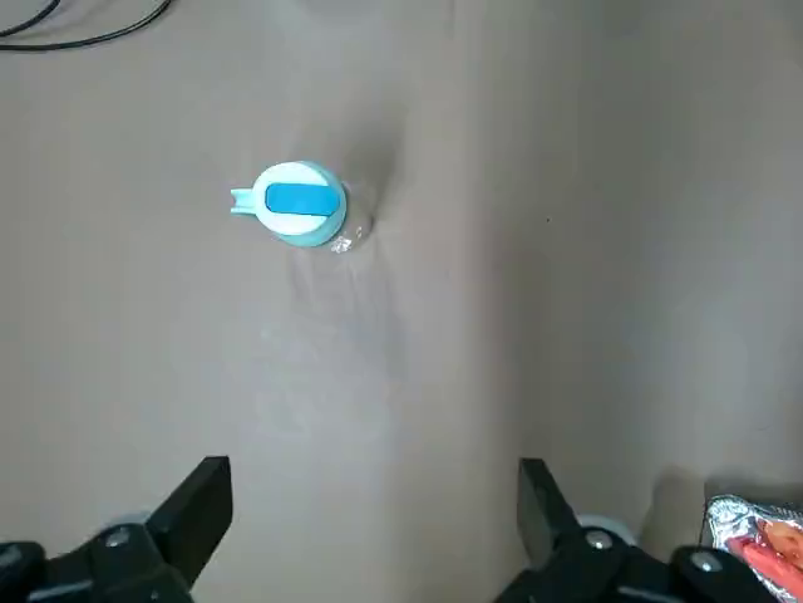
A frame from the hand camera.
**if the hand moves 20 inches straight ahead, does it still fall short of the bottle seen at 299,200
True or false?**
false

**If the end effector should aim straight at the bottle seen at 299,200, what in-plane move is needed? No need to be exact. Don't use digits.**
left three inches; up four inches

